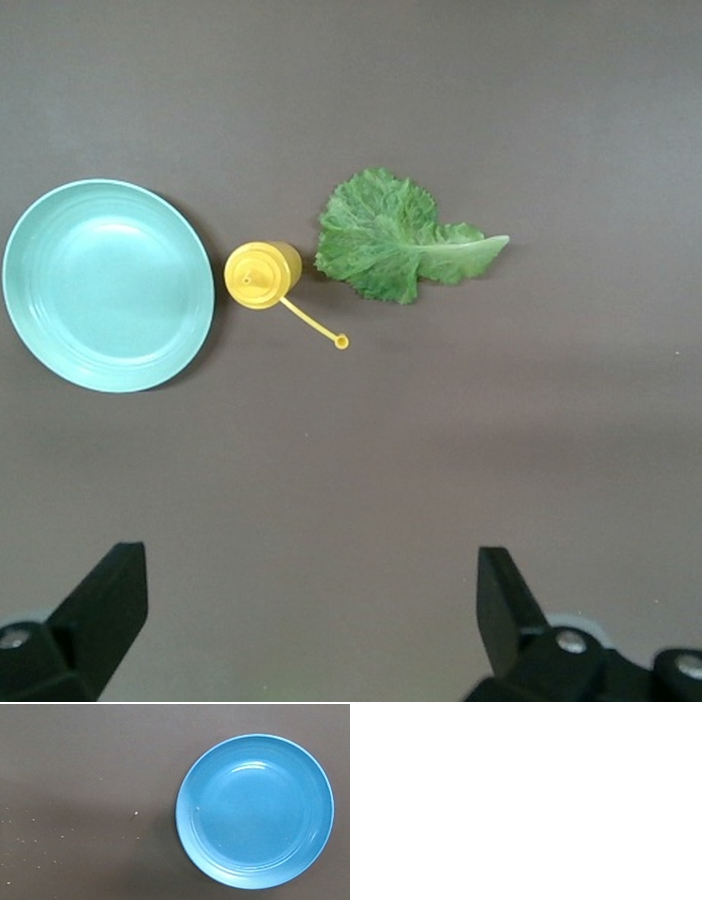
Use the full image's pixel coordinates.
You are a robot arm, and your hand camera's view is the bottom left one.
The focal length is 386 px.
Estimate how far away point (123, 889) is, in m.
0.522
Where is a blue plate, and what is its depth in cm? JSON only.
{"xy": [255, 812], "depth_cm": 49.9}
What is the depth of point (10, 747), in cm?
48.6
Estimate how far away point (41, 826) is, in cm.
50.5
